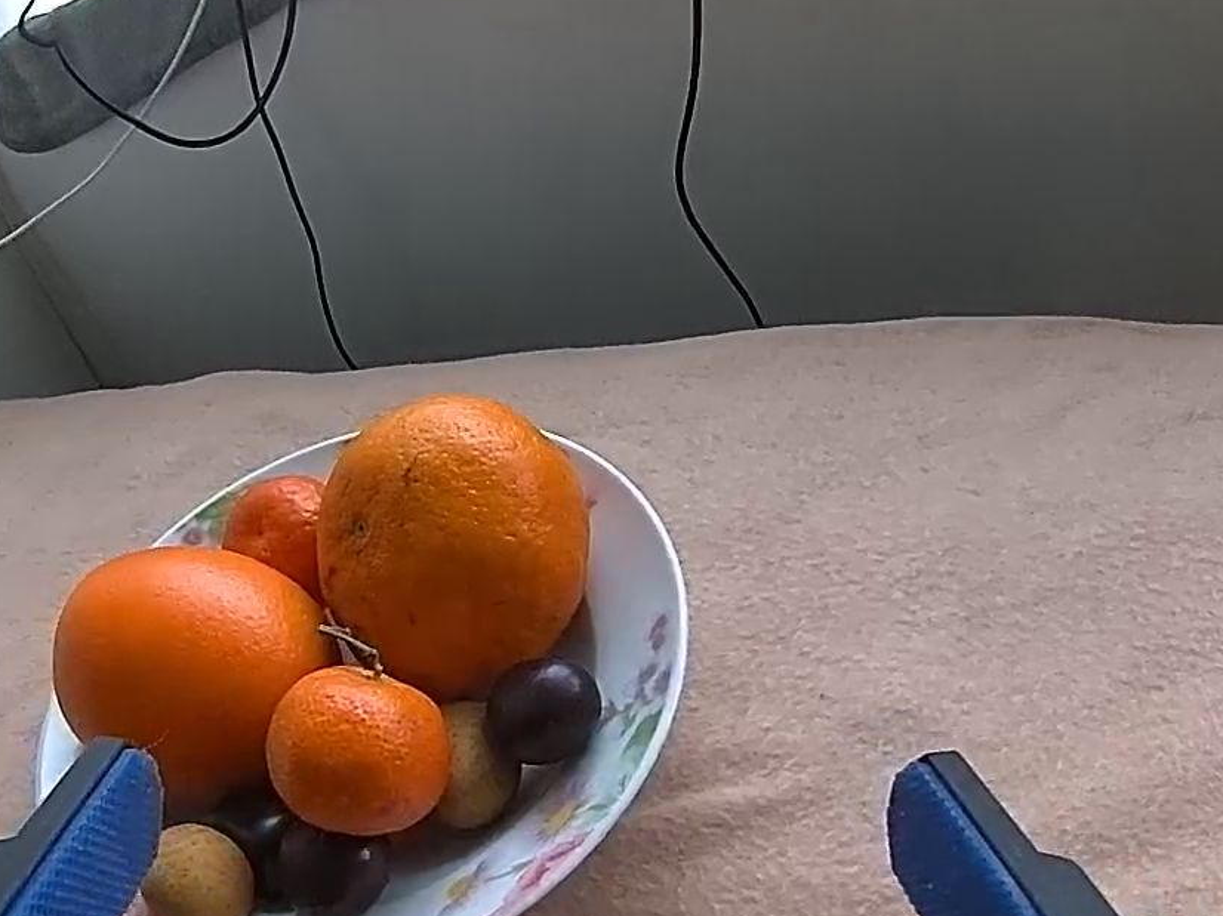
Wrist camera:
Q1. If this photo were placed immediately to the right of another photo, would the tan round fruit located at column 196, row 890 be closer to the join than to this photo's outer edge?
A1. yes

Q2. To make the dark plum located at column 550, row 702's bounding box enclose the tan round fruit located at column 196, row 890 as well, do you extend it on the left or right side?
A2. left

